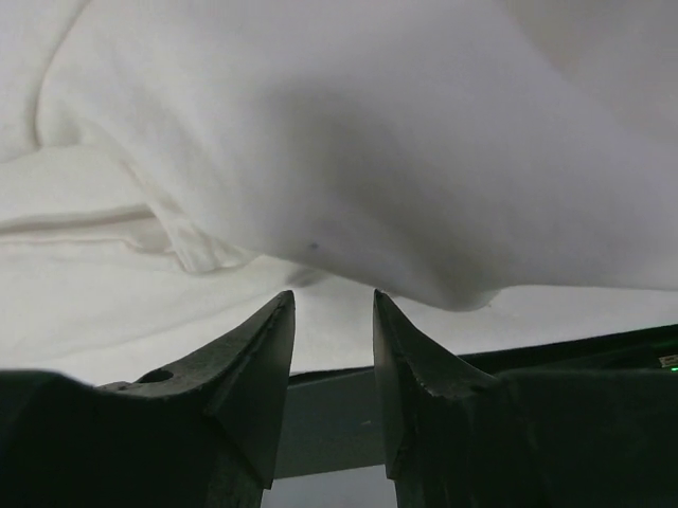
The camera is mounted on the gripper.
1. The surface at (217, 245) is it farther from camera than the surface at (241, 358)? Reply YES or NO.
YES.
2. Has the surface at (245, 47) got more than 16 centimetres of space between it and the camera? Reply YES or NO.
NO.
3. Tell me by how much the surface at (409, 232) is farther from the camera than the surface at (551, 58).
Depth-wise, the surface at (409, 232) exceeds the surface at (551, 58) by 4.1 centimetres.
4. Estimate how far from the lens the surface at (482, 85) is.
As far as I can tell, the surface at (482, 85) is 11.5 centimetres from the camera.
